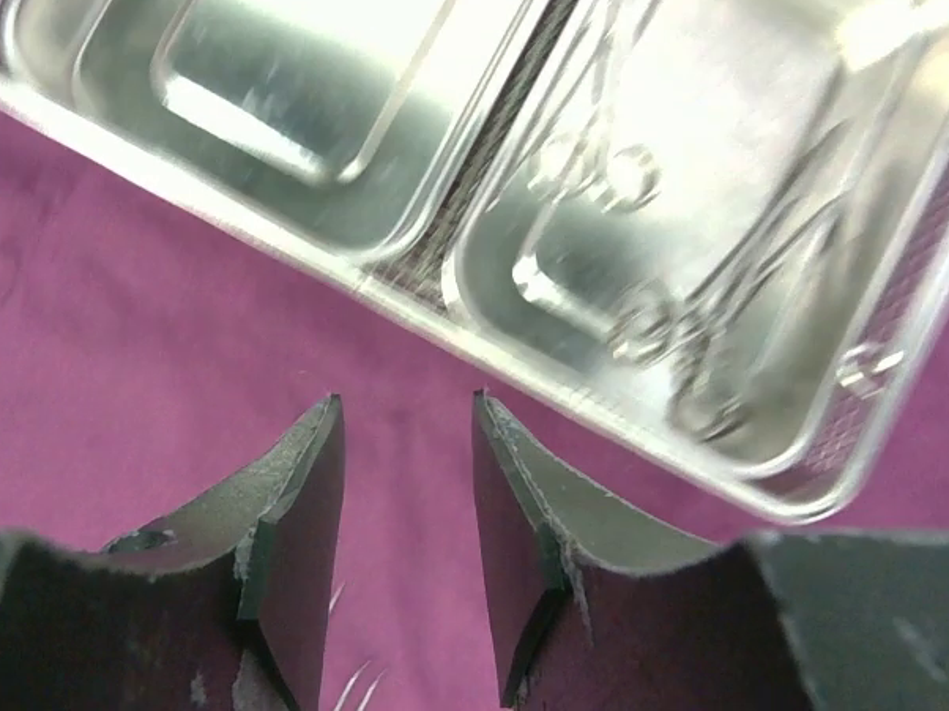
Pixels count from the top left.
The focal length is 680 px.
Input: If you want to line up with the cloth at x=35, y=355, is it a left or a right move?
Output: left
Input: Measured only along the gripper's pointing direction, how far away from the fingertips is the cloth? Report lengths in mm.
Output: 83
